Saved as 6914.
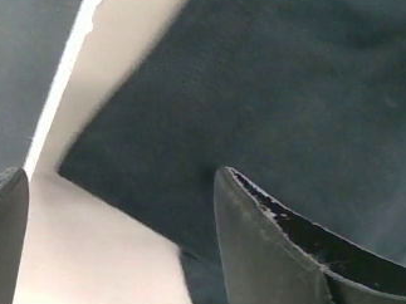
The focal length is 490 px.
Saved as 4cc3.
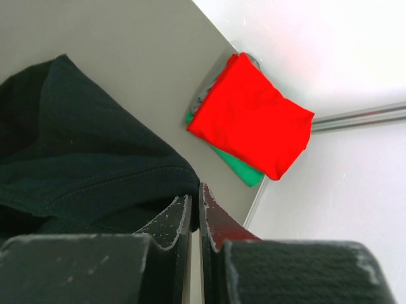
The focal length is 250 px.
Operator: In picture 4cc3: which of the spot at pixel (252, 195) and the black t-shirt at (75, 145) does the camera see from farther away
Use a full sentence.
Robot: Of the pair the spot at pixel (252, 195) and the black t-shirt at (75, 145), the one farther out is the spot at pixel (252, 195).
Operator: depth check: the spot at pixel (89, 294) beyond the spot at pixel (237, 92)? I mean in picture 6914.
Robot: Yes.
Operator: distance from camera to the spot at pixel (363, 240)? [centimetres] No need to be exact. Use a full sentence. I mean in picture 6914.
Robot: The spot at pixel (363, 240) has a depth from the camera of 21 cm.
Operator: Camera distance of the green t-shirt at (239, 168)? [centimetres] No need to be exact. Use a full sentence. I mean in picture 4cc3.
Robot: The camera sees the green t-shirt at (239, 168) at a depth of 54 cm.
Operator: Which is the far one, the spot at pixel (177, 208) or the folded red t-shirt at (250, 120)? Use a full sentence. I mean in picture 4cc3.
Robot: Depth comparison of the spot at pixel (177, 208) and the folded red t-shirt at (250, 120): the farther is the folded red t-shirt at (250, 120).
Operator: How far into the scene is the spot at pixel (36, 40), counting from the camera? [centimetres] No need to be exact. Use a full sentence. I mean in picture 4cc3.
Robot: The distance between the lens and the spot at pixel (36, 40) is 36 cm.
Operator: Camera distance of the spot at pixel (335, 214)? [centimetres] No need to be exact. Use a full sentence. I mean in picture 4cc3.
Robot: The estimated depth of the spot at pixel (335, 214) from the camera is 49 cm.
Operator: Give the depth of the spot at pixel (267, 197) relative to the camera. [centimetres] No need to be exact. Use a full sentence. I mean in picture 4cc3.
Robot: Looking through the camera, the spot at pixel (267, 197) is about 64 cm away.
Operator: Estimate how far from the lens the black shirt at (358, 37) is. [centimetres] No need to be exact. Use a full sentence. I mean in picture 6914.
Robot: Measured from the camera, the black shirt at (358, 37) is 16 cm away.
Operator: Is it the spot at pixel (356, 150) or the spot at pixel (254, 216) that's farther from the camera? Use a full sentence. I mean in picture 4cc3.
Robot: For the spot at pixel (356, 150) versus the spot at pixel (254, 216), the deeper object is the spot at pixel (254, 216).
